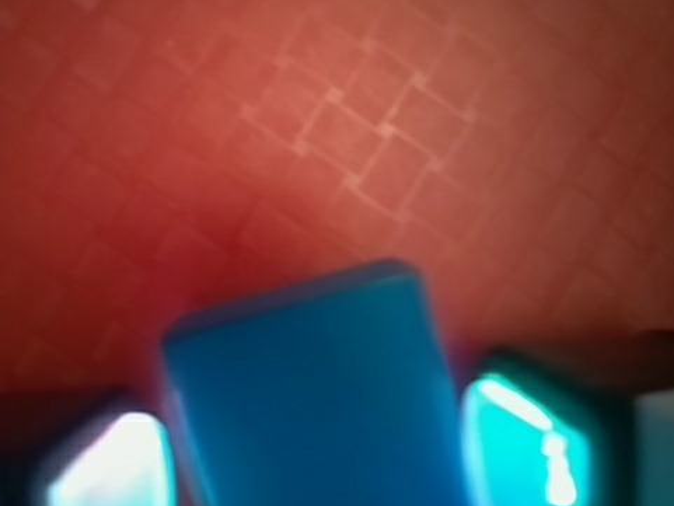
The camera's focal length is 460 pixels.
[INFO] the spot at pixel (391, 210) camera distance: 7.1 cm
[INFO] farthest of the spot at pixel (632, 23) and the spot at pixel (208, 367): the spot at pixel (632, 23)
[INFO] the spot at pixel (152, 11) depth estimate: 6.5 cm
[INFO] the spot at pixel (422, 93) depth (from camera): 7.0 cm
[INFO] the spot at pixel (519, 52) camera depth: 7.1 cm
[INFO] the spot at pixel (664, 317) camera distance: 7.7 cm
